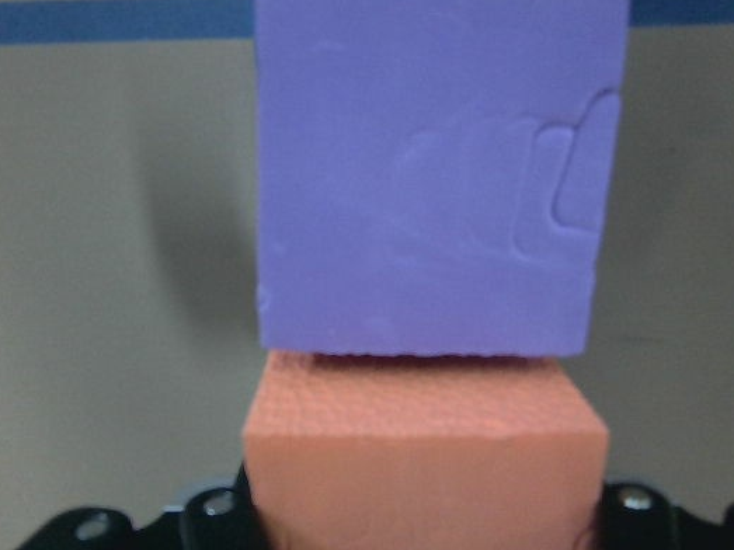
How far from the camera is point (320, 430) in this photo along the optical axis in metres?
0.10

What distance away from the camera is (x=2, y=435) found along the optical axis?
0.19 m

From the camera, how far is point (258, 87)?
4.04 inches

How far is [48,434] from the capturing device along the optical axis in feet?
0.62

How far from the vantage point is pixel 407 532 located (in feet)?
0.36

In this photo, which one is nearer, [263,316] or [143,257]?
[263,316]

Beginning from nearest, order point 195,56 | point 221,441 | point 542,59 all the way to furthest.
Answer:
1. point 542,59
2. point 195,56
3. point 221,441

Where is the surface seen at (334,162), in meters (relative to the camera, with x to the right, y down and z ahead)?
(-0.005, -0.018, 0.105)

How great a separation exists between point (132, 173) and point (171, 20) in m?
0.04

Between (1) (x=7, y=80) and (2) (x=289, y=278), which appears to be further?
(1) (x=7, y=80)

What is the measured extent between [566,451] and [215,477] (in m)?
0.12

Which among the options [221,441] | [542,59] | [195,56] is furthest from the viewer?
[221,441]

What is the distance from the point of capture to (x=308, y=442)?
0.10 meters

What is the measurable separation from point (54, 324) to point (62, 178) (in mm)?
41

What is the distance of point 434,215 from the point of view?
0.354 feet

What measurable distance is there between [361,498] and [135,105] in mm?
112

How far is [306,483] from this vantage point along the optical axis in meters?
0.11

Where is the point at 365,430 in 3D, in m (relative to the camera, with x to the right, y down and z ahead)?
(0.000, 0.025, 0.105)

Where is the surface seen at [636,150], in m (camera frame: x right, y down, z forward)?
(0.068, -0.031, 0.166)

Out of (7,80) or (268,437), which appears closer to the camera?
(268,437)

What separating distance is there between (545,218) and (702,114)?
83 millimetres

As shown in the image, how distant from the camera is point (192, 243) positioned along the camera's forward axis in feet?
0.57

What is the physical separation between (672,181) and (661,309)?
3.4cm
